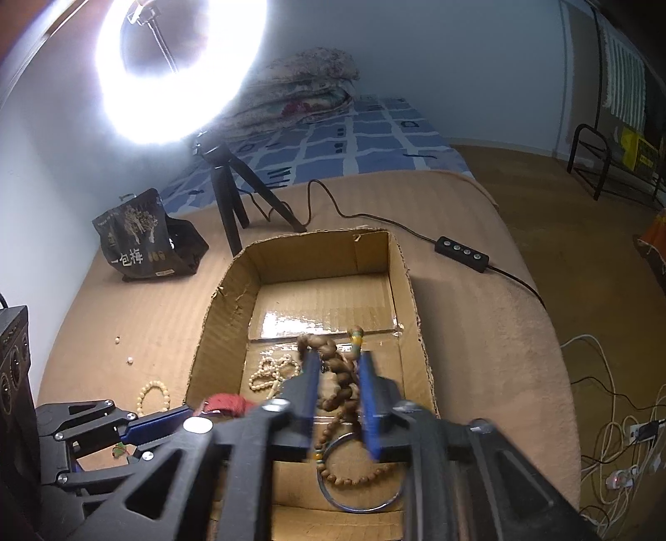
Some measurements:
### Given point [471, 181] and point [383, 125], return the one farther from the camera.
Point [383, 125].

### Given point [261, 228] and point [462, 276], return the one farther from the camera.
Point [261, 228].

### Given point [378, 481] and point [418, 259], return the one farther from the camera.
Point [418, 259].

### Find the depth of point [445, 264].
283 mm.

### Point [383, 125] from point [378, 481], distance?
900 mm.

